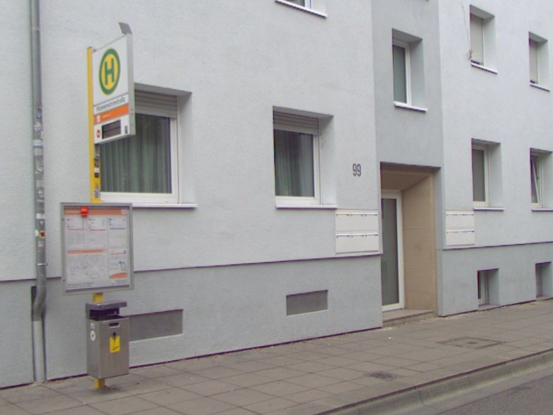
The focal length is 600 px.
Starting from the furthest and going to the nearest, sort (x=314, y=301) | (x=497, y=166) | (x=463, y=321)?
(x=497, y=166) → (x=463, y=321) → (x=314, y=301)

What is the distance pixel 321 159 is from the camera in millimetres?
9812

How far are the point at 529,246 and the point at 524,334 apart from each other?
524cm

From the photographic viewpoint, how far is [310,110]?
938cm

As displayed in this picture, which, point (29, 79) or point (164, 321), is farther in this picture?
point (164, 321)

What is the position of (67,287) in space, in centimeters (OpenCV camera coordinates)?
(-207, 76, 578)

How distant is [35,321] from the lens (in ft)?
20.0

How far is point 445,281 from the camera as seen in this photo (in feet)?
38.9

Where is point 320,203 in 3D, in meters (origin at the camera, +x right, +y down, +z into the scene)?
(0.70, -0.06, 9.81)

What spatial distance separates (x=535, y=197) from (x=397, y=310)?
5456 mm

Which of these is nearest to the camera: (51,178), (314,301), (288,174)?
(51,178)

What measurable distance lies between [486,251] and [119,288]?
913 centimetres

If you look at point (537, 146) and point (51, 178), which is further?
point (537, 146)

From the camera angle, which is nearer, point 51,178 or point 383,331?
point 51,178

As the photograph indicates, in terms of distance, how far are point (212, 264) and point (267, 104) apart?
2.38 m

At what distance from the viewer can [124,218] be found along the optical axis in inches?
248

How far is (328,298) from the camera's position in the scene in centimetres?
947

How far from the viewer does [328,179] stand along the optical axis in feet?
32.0

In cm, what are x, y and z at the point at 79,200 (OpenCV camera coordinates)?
(-219, -7, 651)

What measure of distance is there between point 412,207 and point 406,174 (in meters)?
0.82

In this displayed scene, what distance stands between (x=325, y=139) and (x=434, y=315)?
13.7ft

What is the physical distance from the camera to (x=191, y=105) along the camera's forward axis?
775 cm

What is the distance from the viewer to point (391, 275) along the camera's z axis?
1242 centimetres
